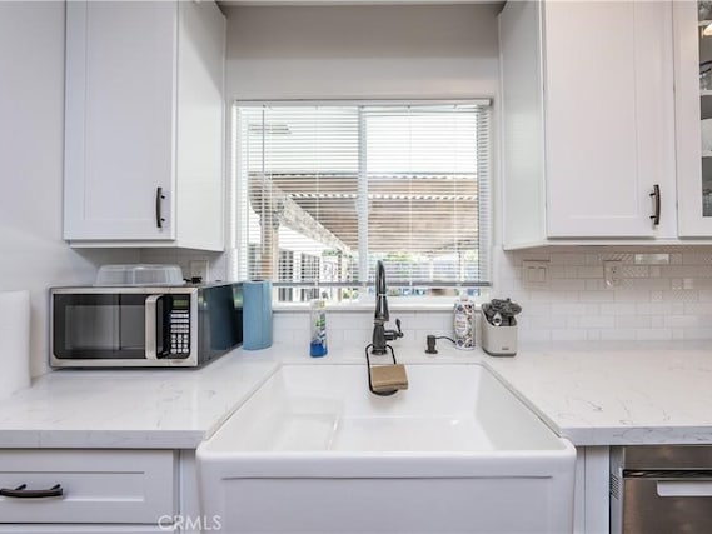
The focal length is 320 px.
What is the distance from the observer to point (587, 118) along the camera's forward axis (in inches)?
43.8

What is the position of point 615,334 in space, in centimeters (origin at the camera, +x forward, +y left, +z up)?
(144, -121, -32)

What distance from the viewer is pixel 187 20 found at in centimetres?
124

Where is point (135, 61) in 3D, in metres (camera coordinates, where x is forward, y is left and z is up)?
(1.18, 0.77, 0.72)

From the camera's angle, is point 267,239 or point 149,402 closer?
point 149,402

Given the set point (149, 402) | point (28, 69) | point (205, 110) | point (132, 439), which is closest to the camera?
point (132, 439)

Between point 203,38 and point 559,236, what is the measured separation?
1.62 metres

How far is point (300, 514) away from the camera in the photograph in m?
0.68

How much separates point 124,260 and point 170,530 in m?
1.16

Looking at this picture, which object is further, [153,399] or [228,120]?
[228,120]

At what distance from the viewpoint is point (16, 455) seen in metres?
0.76

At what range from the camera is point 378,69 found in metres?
1.54

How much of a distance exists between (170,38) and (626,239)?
1.80 meters

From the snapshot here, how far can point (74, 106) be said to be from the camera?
3.96 ft

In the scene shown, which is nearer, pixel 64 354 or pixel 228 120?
pixel 64 354

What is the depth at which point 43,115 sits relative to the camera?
45.2 inches

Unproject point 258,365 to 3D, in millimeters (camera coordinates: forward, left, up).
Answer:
(1226, 360, -369)

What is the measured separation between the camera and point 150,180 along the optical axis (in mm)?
1185

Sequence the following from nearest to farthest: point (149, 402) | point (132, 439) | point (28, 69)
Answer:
point (132, 439) → point (149, 402) → point (28, 69)

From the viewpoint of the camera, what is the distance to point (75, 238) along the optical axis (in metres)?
1.22

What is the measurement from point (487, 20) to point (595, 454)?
5.85ft

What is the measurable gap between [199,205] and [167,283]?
339mm

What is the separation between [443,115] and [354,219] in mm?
674
